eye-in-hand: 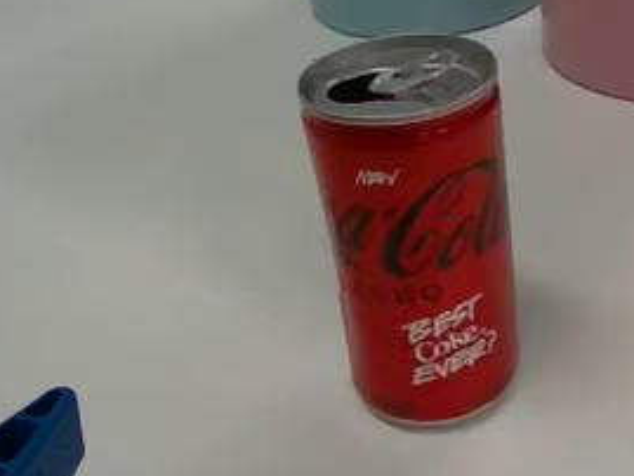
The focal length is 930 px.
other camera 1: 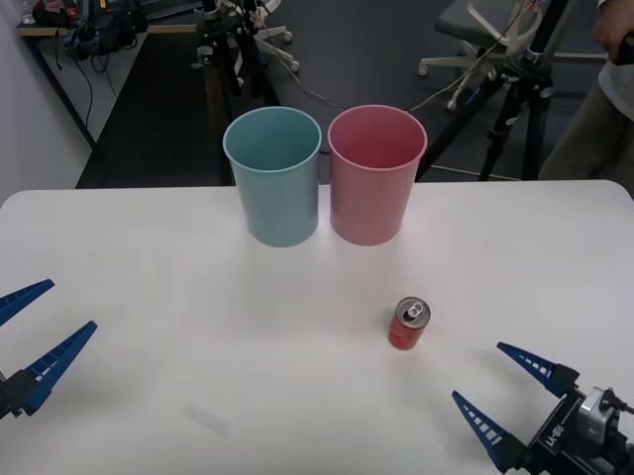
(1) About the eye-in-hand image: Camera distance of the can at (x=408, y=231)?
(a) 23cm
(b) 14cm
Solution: a
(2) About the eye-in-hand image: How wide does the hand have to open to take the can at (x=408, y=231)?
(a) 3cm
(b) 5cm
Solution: b
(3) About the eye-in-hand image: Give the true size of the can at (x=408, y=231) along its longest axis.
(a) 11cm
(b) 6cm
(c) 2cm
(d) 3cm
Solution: a
